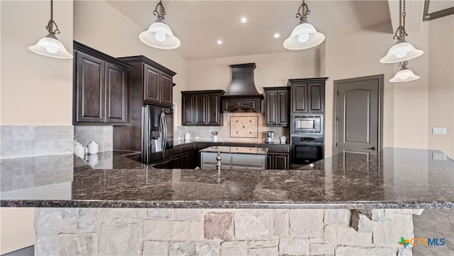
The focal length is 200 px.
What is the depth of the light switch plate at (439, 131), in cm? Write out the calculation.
Edges: (431, 130), (446, 130)
True span ~ 25.5 cm
Span in the image = 446 - 431 = 15 px
Depth = focal length * true span / span in the image = 200 * 25.5 / 15 = 340.0 cm
